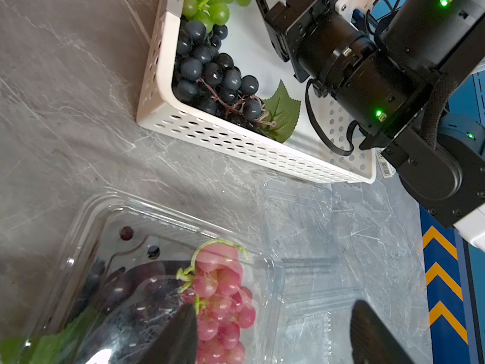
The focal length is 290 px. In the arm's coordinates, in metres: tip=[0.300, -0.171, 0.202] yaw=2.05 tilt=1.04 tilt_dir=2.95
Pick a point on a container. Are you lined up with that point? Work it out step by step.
Container: at (112, 298)
Going straight down, the gripper lands at: (136, 283)
Error right in the image ~ -0.011 m
Error up in the image ~ -0.007 m
Image right, in the arm's axes = (cos(yaw), sin(yaw)) = (cos(2.05), sin(2.05)) = (-0.461, 0.887)
Image up, in the arm's axes = (-sin(yaw), cos(yaw)) = (-0.887, -0.461)
Move = error right * image right + error up * image up = -0.011 * (-0.461, 0.887) + (-0.007) * (-0.887, -0.461) = (0.011, -0.007) m
New position = tip + move = (0.300, -0.171) + (0.011, -0.007) = (0.311, -0.178) m
Distance to move = sqrt(0.011**2 + (-0.007)**2) = 0.013 m
Lined up (within 0.02 m)? 0.013 < 0.02, so yes
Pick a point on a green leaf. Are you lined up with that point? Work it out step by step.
Green leaf: at (281, 106)
Going straight down, the gripper lands at: (136, 283)
Error right in the image ~ 0.149 m
Error up in the image ~ 0.160 m
Image right, in the arm's axes = (cos(yaw), sin(yaw)) = (cos(2.05), sin(2.05)) = (-0.461, 0.887)
Image up, in the arm's axes = (-sin(yaw), cos(yaw)) = (-0.887, -0.461)
Move = error right * image right + error up * image up = 0.149 * (-0.461, 0.887) + 0.160 * (-0.887, -0.461) = (-0.211, 0.058) m
New position = tip + move = (0.300, -0.171) + (-0.211, 0.058) = (0.089, -0.113) m
Distance to move = sqrt((-0.211)**2 + 0.058**2) = 0.219 m
Lined up (within 0.02 m)? 0.219 >= 0.02, so no
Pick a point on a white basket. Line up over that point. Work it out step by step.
White basket: at (301, 156)
Going straight down, the gripper lands at: (136, 283)
Error right in the image ~ 0.137 m
Error up in the image ~ 0.096 m
Image right, in the arm's axes = (cos(yaw), sin(yaw)) = (cos(2.05), sin(2.05)) = (-0.461, 0.887)
Image up, in the arm's axes = (-sin(yaw), cos(yaw)) = (-0.887, -0.461)
Move = error right * image right + error up * image up = 0.137 * (-0.461, 0.887) + 0.096 * (-0.887, -0.461) = (-0.148, 0.077) m
New position = tip + move = (0.300, -0.171) + (-0.148, 0.077) = (0.152, -0.094) m
Distance to move = sqrt((-0.148)**2 + 0.077**2) = 0.167 m
Lined up to begin with (within 0.02 m)? 0.167 >= 0.02, so no
